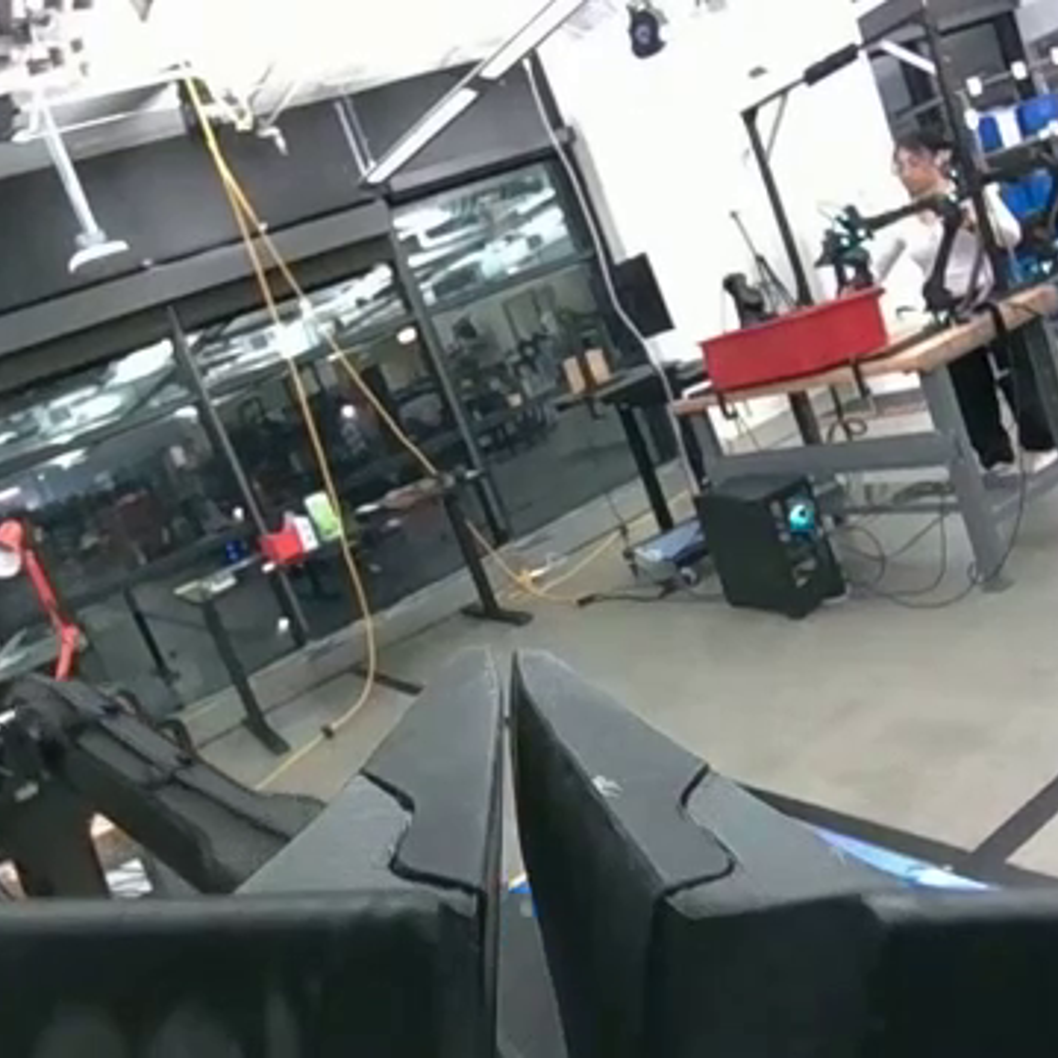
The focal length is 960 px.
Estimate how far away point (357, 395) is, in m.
5.286
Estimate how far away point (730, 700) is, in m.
3.166
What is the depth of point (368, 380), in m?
5.309
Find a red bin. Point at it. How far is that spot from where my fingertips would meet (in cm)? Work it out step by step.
Where the fingertips would meet: at (527, 685), depth ≈ 10.9 cm
Red bin: at (792, 339), depth ≈ 348.5 cm
Forward = object depth - fingertip depth = 348.5 - 10.9 = 337.6 cm
Right of the fingertips ≈ 129.1 cm
Down from the fingertips ≈ -68.2 cm
Distance = √(forward² + right² + down²) = √(337.6² + 129.1² + (-68.2)²) = 367.8 cm
